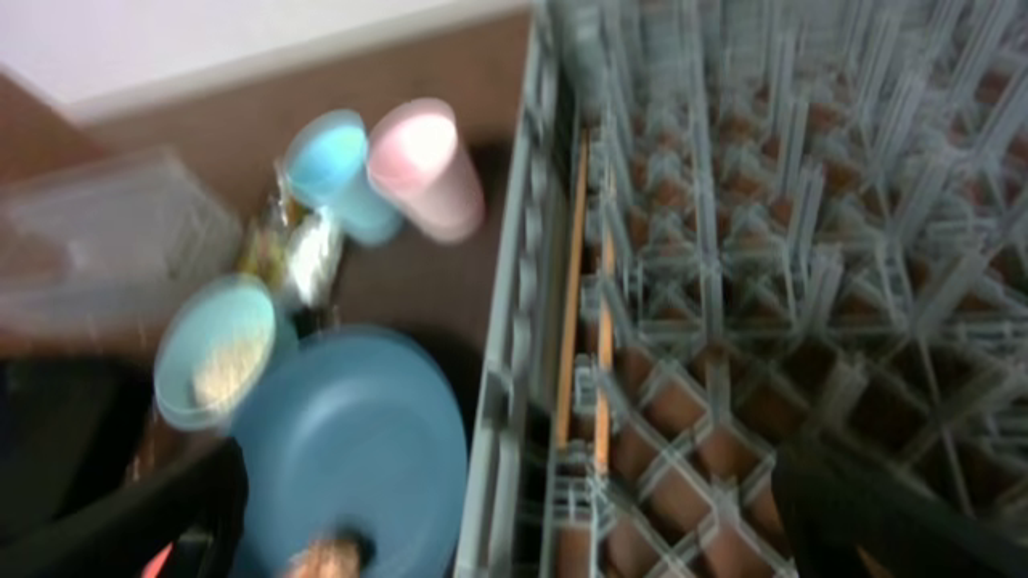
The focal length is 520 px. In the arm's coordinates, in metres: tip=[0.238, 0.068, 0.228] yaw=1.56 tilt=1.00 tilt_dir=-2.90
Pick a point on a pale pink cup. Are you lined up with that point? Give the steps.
Pale pink cup: at (420, 153)
Going straight down, the gripper lands at: (659, 548)
Offset right in the image ≈ -0.144 m
Offset up in the image ≈ 0.284 m
Image right, in the arm's axes = (cos(yaw), sin(yaw)) = (cos(1.56), sin(1.56)) = (0.011, 1.000)
Image up, in the arm's axes = (-sin(yaw), cos(yaw)) = (-1.000, 0.011)
Move = offset right × image right + offset up × image up = -0.144 × (0.011, 1.000) + 0.284 × (-1.000, 0.011) = (-0.286, -0.141) m
Target = tip + move = (0.238, 0.068) + (-0.286, -0.141) = (-0.048, -0.073) m
Length of the move = √((-0.286)² + (-0.141)²) = 0.319 m
Lined up (within 0.02 m)? 0.319 ≥ 0.02, so no
